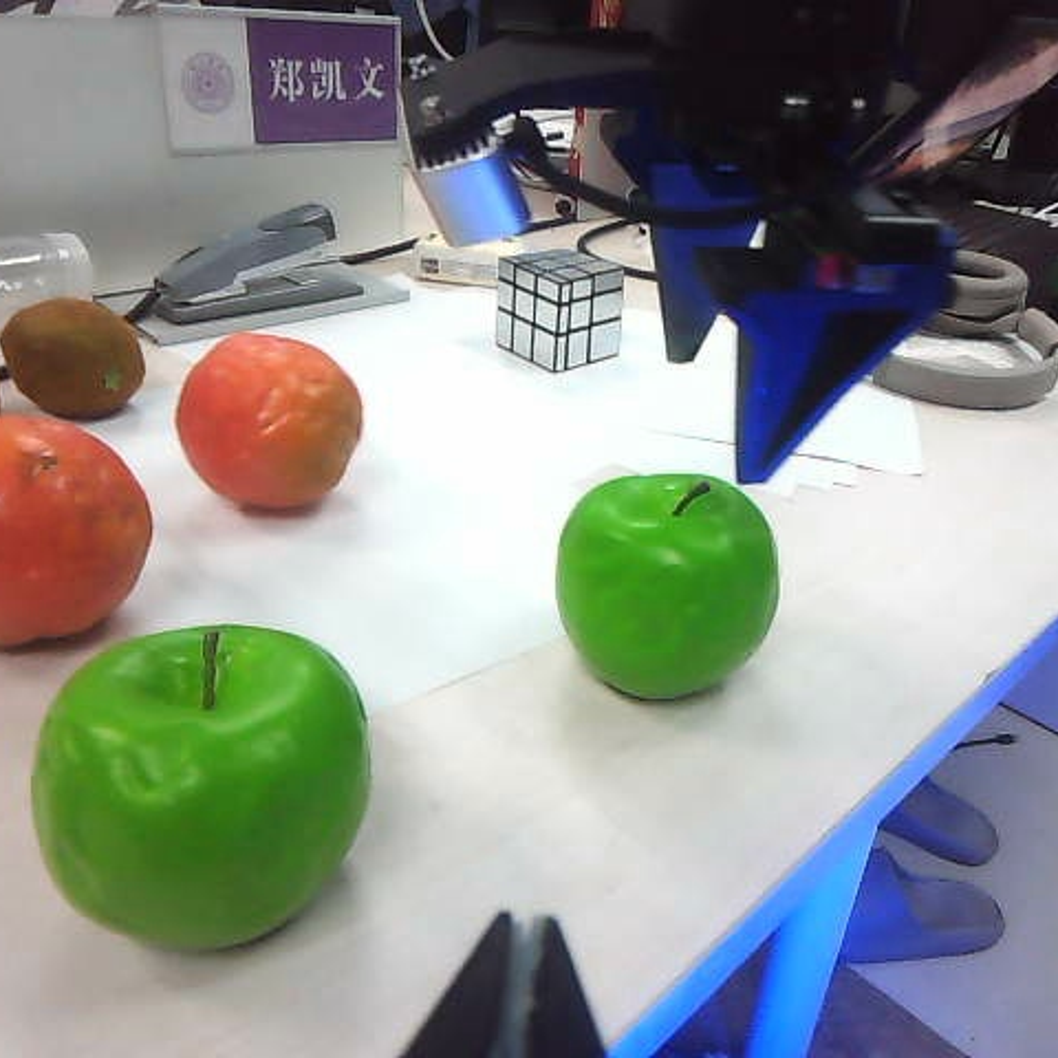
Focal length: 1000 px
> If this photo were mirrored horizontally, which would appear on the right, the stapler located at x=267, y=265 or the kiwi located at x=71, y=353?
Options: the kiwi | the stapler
the kiwi
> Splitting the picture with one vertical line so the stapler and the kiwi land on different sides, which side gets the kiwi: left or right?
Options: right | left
left
